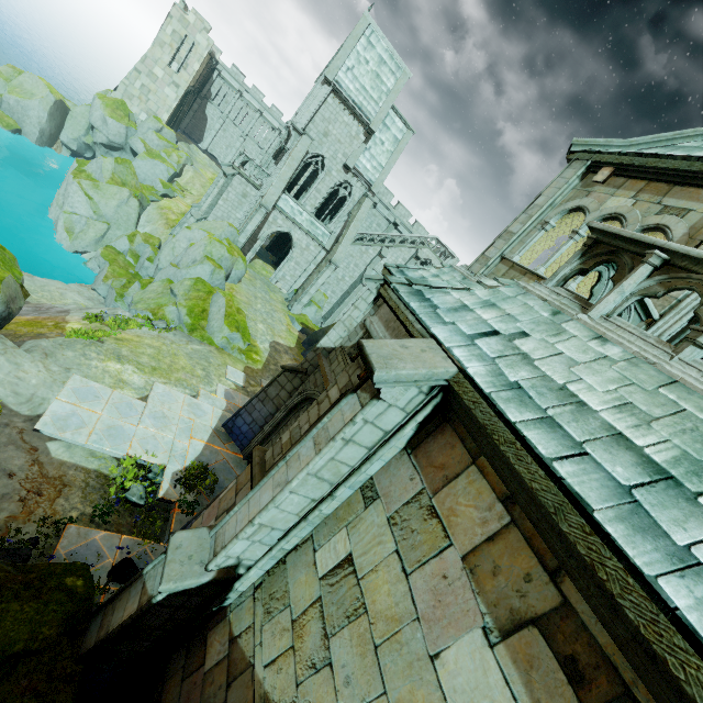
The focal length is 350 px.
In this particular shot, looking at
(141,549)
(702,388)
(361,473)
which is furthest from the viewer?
(141,549)

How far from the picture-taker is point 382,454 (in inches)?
171

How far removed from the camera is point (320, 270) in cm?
3036

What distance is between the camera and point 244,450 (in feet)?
42.5

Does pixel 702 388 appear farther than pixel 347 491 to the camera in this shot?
No

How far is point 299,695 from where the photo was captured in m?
3.78

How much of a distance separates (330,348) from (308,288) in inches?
770

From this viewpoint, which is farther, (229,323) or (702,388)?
(229,323)

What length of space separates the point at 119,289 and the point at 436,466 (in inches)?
1022

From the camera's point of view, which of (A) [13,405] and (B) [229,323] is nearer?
(A) [13,405]

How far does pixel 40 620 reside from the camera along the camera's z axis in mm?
5395

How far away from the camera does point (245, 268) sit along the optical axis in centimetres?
2609

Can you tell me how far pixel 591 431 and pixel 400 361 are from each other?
6.07 feet

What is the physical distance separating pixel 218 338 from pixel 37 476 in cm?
1072

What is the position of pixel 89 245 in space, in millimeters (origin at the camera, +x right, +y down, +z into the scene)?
(-21719, -8788, 29141)

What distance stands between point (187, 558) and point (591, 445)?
5.36 metres

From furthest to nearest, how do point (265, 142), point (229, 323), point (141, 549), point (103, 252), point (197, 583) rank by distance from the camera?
point (265, 142) > point (103, 252) > point (229, 323) > point (141, 549) > point (197, 583)

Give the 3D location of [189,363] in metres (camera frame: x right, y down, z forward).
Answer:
(-7.04, 0.50, 15.28)

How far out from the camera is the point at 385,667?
10.7 feet

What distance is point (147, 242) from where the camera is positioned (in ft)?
96.2

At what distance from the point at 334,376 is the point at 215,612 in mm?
6499

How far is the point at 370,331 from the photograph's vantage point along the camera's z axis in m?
5.95

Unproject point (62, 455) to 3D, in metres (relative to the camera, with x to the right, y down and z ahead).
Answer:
(-7.31, 2.62, 8.88)
